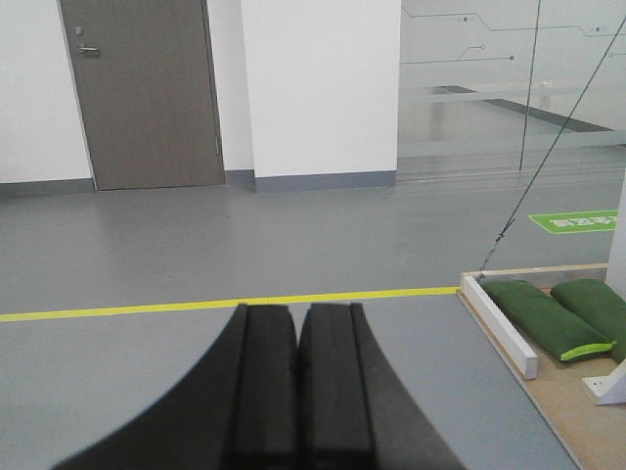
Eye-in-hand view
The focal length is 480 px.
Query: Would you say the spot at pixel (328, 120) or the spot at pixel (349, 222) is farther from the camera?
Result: the spot at pixel (328, 120)
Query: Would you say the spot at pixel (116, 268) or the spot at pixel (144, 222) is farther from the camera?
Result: the spot at pixel (144, 222)
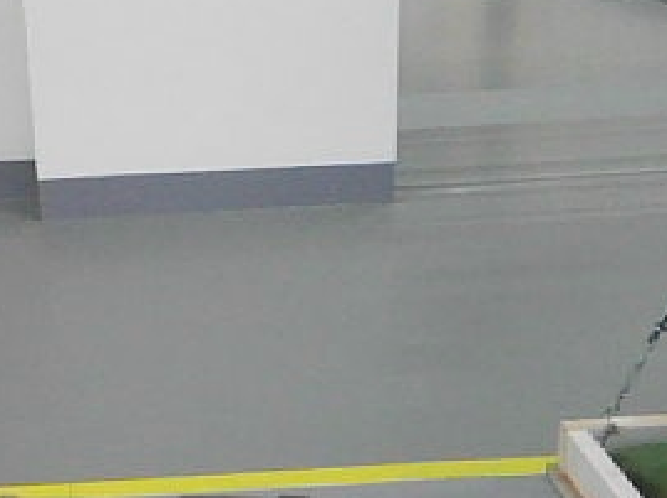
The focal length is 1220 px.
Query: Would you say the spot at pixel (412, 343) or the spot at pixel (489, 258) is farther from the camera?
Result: the spot at pixel (489, 258)
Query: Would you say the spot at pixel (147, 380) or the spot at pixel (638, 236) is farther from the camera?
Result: the spot at pixel (638, 236)
